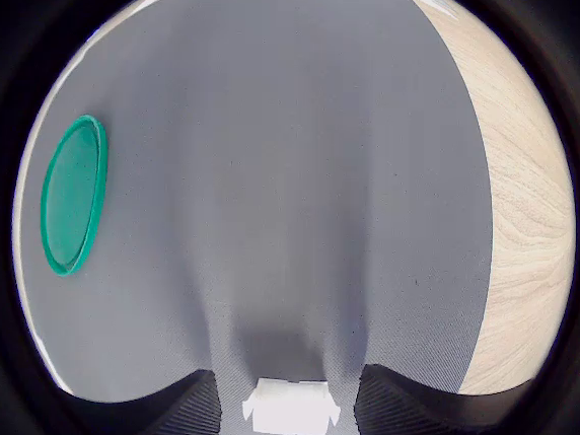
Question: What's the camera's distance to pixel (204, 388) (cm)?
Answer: Its depth is about 6.6 cm.

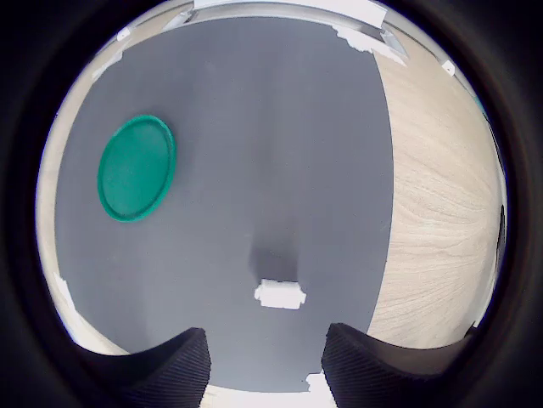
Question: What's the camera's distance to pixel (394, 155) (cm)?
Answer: Its depth is about 16.5 cm.

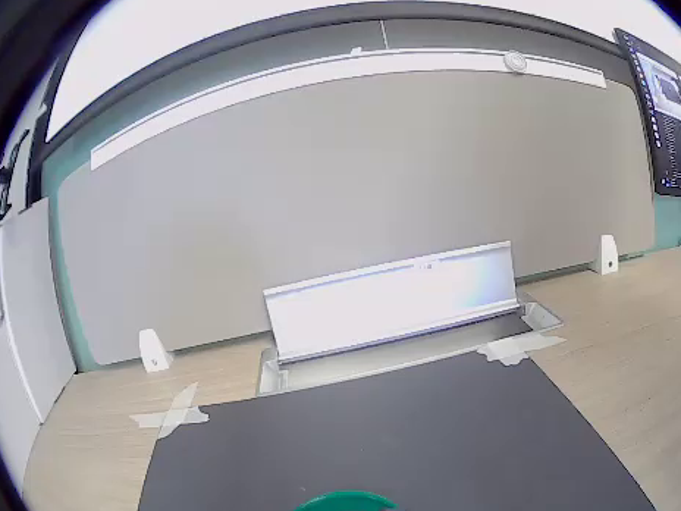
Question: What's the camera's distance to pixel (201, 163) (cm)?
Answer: Its depth is about 45.6 cm.

